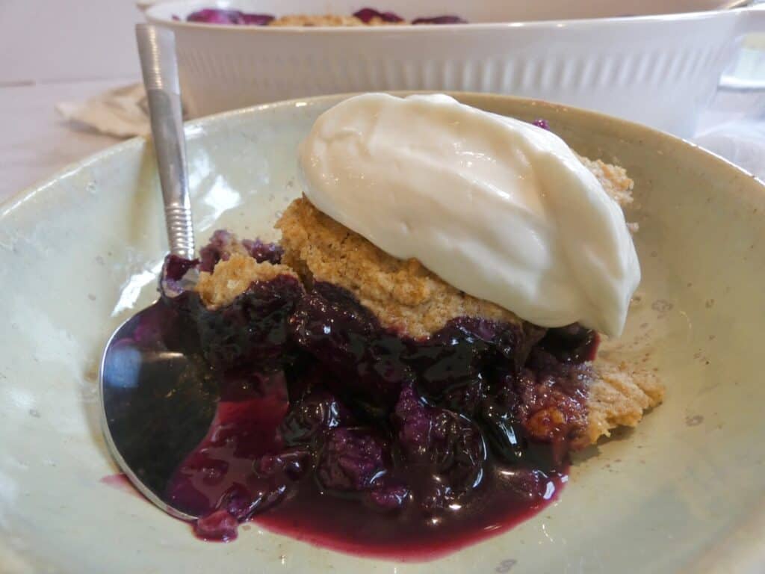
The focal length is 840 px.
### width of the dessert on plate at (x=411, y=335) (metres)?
0.121 m wide.

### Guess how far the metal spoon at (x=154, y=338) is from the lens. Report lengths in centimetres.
Estimated at 22.4 cm.

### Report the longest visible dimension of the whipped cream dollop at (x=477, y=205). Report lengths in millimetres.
Around 81 mm long.

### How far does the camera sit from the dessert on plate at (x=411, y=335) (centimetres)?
Depth: 18.9 cm.

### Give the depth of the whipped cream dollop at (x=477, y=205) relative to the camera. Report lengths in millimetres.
Estimated at 181 mm.

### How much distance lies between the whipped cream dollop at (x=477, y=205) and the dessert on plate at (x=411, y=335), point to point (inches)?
I'd say 1.3 in.

